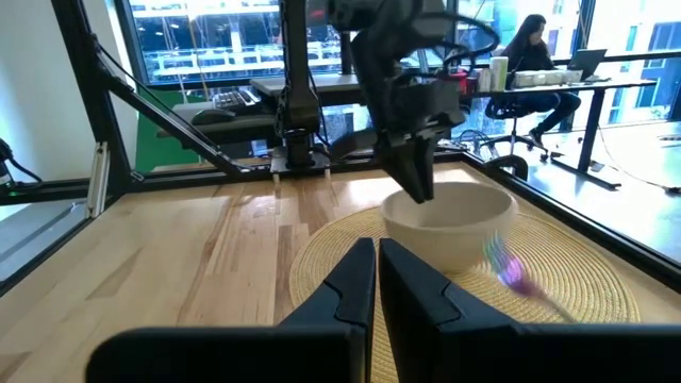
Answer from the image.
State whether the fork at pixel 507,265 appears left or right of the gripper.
That's right.
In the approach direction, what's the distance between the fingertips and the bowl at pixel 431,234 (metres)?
The bowl at pixel 431,234 is 0.209m ahead.
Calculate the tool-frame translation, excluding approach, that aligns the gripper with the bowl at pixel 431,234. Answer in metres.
Go 0.073m to the right and 0.103m down.
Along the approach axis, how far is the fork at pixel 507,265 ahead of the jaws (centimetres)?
That'd be 25.1cm.
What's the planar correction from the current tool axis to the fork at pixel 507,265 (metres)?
Shift 0.176m to the right and 0.165m down.
